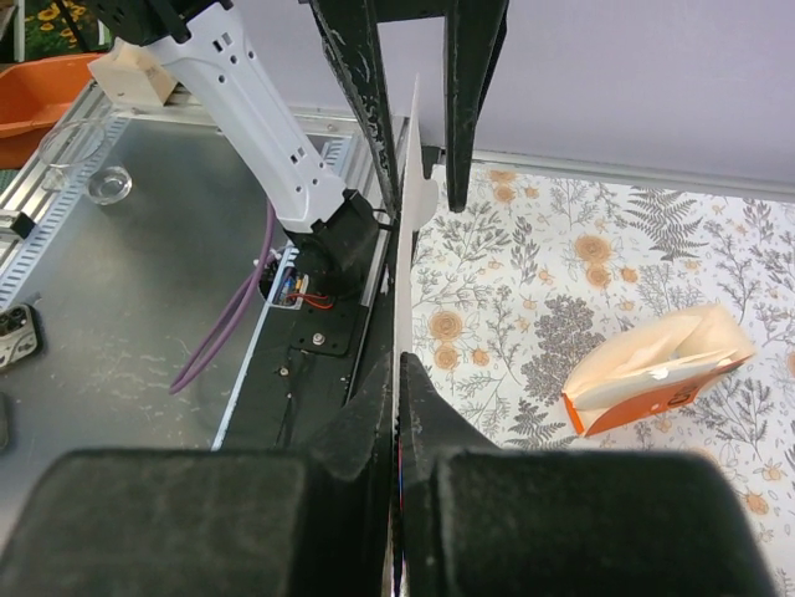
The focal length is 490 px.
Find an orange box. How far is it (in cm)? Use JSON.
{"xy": [650, 370], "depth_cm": 43.0}
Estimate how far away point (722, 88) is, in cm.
61.7
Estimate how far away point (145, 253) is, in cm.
65.8
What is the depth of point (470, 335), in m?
0.577
